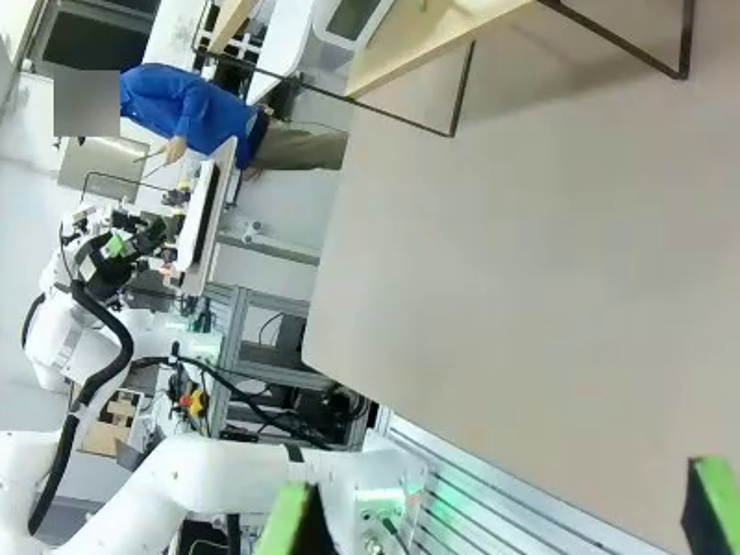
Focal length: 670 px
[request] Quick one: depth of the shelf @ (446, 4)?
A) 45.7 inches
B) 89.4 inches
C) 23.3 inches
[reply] C
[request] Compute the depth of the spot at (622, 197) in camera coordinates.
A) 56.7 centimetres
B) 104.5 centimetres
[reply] A
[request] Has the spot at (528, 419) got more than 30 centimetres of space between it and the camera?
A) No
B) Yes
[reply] B
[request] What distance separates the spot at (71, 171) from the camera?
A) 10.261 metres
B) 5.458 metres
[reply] B
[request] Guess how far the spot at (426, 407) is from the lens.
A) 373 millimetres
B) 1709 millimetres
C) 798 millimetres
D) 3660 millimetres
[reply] C
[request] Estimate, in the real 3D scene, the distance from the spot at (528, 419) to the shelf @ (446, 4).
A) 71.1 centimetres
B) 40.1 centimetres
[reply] B
